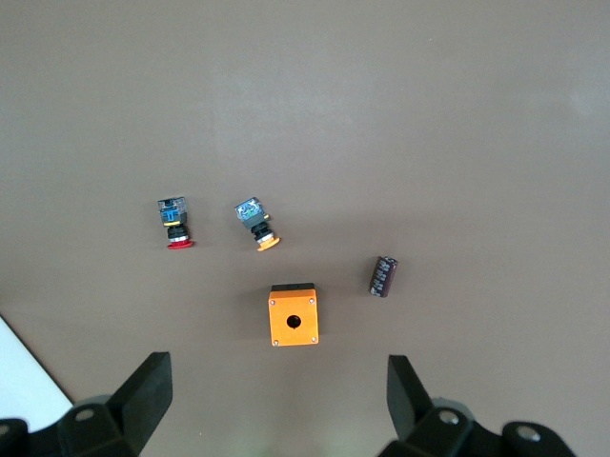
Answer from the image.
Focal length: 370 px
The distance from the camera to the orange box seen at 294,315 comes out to 572 mm.
